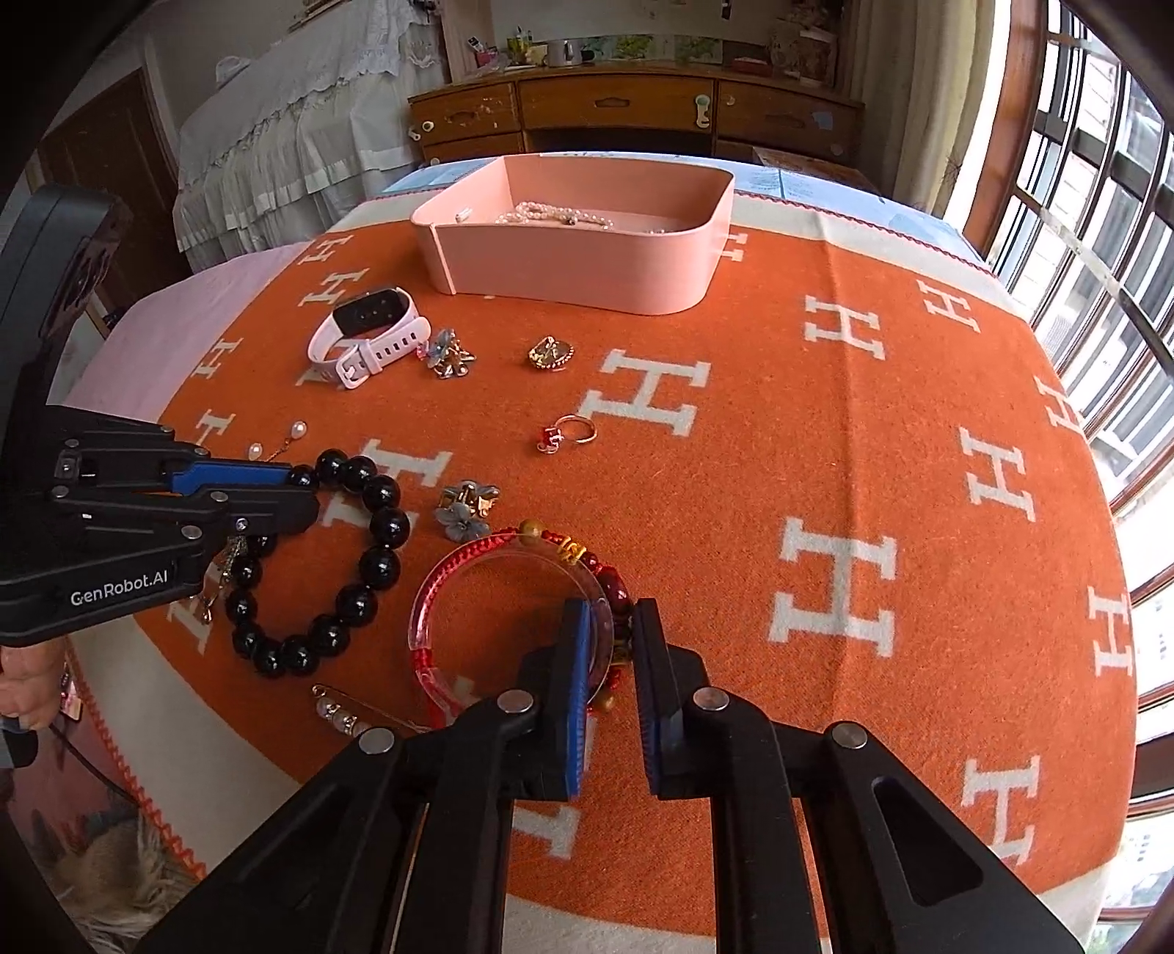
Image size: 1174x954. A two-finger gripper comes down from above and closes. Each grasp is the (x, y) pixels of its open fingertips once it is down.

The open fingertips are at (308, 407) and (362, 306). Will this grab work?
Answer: Yes

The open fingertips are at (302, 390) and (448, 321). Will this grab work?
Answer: Yes

